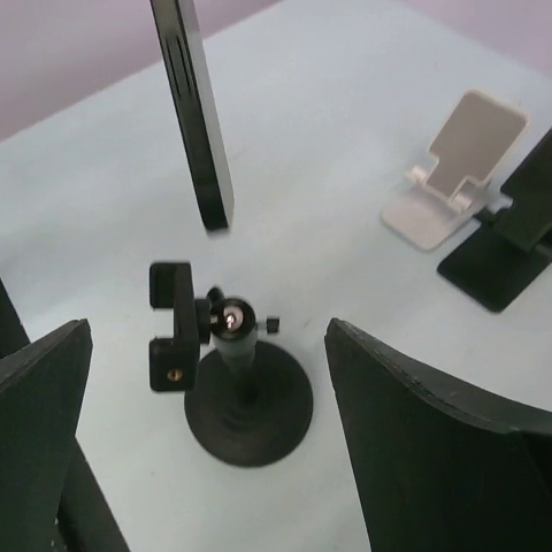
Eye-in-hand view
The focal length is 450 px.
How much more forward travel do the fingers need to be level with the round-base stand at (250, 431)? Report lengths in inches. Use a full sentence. The axial distance from the jaws to the round-base stand is 2.3 inches.
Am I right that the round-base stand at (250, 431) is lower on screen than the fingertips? Yes.
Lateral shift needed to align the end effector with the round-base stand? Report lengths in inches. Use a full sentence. The TCP must translate sideways to align with the round-base stand, by 1.4 inches right.
